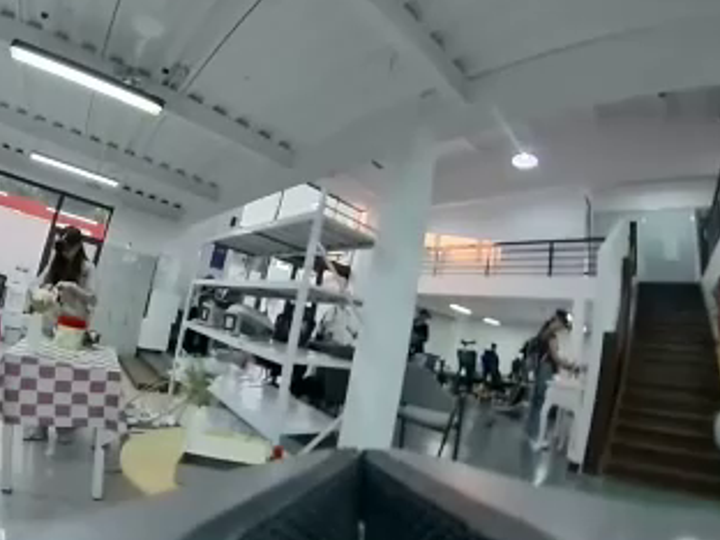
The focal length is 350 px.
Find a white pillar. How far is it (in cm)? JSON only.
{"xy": [391, 301], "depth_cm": 205.5}
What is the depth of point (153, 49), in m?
2.068
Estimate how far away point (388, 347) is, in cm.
201.7
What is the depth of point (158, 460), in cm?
91.1
